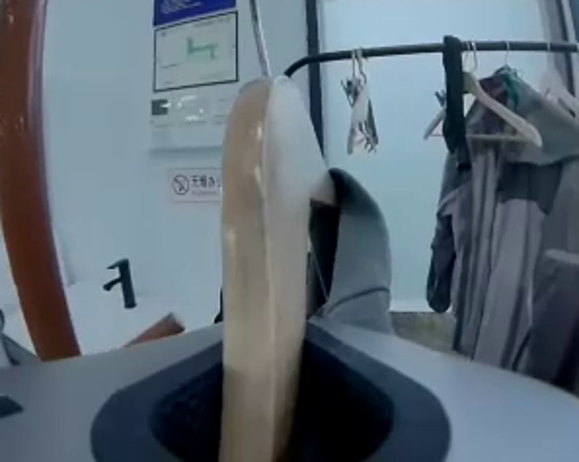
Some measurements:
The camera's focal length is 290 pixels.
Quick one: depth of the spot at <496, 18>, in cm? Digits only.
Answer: 76.4
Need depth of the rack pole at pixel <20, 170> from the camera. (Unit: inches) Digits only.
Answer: 5.4
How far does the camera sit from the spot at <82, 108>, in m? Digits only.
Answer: 0.897
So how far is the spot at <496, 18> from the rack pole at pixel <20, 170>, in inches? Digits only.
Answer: 52.2
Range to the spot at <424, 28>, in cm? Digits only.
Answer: 84.4
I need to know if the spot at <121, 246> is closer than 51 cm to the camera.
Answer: No
